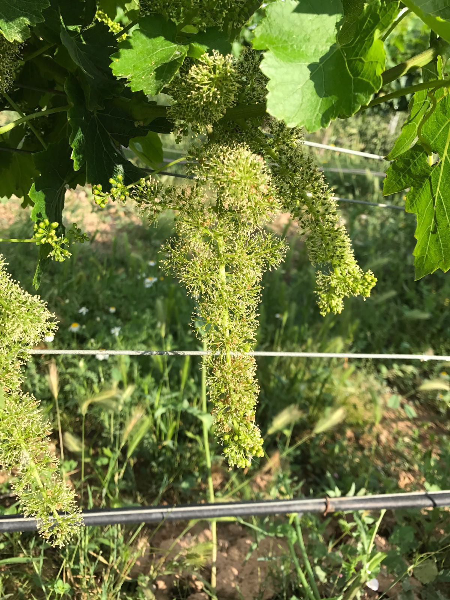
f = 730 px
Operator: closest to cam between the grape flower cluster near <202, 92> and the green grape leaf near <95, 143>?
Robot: the grape flower cluster
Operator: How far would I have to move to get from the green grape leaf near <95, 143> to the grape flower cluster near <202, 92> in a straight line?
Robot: 4.9 inches
